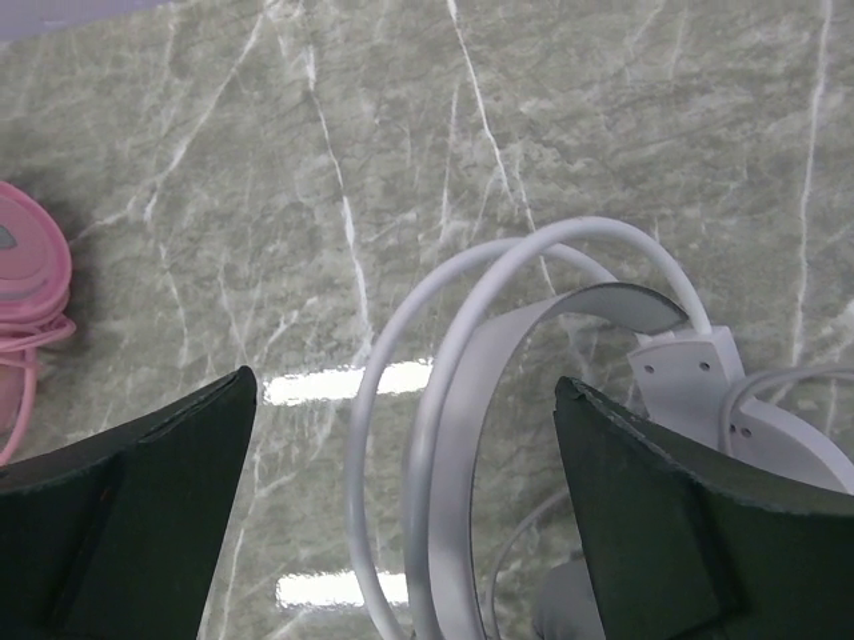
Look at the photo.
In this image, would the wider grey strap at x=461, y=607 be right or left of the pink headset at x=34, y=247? right
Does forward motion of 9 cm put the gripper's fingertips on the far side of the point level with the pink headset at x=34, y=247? no
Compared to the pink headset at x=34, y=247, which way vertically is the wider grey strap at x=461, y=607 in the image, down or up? down
